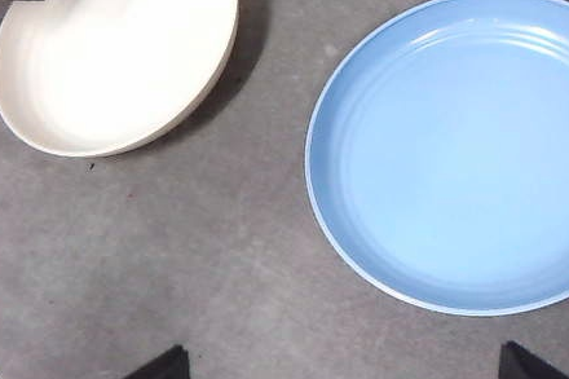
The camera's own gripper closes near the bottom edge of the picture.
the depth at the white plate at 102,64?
The camera is separated from the white plate at 102,64 by 435 mm.

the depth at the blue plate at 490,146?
The camera is separated from the blue plate at 490,146 by 347 mm.

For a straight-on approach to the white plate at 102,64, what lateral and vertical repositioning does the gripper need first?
The lateral and vertical move bringing the gripper in line with the white plate at 102,64 is 179 mm to the left and 25 mm up.

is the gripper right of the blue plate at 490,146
No.

